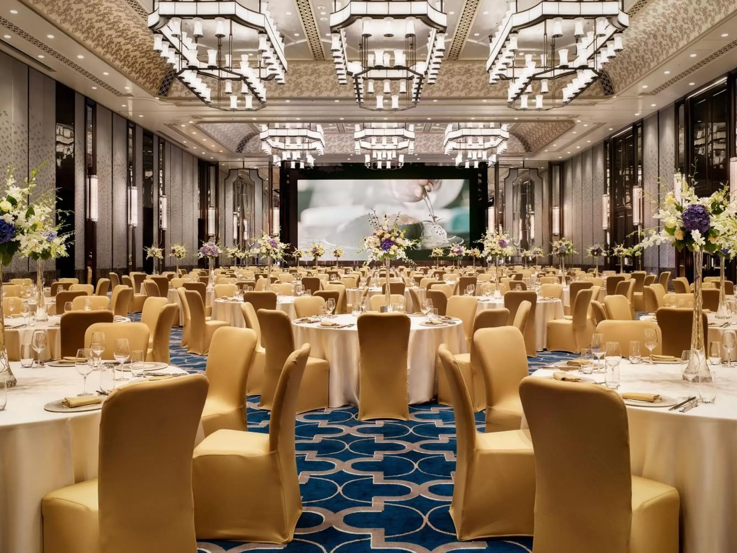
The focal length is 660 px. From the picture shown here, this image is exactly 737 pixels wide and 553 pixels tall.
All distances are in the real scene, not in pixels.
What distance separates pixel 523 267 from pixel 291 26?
9.97 metres

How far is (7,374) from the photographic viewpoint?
291cm

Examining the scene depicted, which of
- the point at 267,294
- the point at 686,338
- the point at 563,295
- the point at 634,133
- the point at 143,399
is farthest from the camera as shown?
the point at 634,133

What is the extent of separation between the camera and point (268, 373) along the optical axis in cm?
537

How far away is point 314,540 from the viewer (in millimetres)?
3100

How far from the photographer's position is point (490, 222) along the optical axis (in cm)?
2563

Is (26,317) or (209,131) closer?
(26,317)

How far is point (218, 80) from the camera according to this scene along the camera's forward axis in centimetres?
1133

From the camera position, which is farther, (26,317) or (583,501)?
(26,317)

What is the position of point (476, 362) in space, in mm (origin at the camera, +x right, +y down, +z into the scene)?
(887, 702, 5383)

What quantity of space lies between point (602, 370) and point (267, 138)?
46.0 feet

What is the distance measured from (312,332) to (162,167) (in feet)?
52.4

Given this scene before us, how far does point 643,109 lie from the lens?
16130 mm

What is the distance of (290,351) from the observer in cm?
514

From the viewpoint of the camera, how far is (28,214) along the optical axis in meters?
3.17

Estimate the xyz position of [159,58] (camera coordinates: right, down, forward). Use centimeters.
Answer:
(-448, -467, 1414)

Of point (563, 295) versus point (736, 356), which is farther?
point (563, 295)

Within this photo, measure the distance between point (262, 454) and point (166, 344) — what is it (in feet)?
9.82

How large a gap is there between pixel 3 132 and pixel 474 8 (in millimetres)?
8871

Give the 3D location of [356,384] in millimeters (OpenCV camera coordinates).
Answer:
(-98, 914, 5564)

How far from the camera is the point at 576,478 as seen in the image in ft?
7.20

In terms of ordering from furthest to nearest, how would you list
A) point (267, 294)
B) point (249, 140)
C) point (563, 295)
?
point (249, 140)
point (563, 295)
point (267, 294)

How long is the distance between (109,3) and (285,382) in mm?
10751
